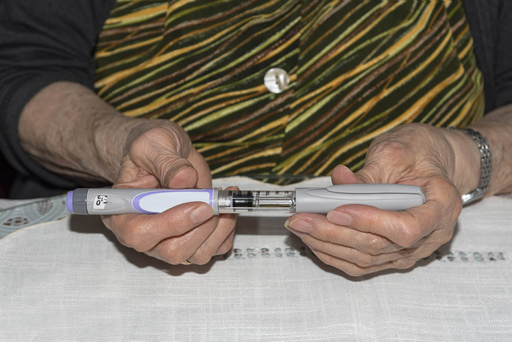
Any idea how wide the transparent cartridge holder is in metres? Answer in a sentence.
To fit around the transparent cartridge holder, the fingers should spread 0.011 metres.
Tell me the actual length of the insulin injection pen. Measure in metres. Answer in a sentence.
In real life, the insulin injection pen is about 0.188 metres long.
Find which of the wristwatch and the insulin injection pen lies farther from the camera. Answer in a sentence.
Of the wristwatch and the insulin injection pen, the more distant from the viewpoint is the wristwatch.
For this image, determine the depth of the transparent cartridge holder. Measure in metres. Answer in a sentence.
The estimated depth of the transparent cartridge holder from the camera is 0.351 metres.
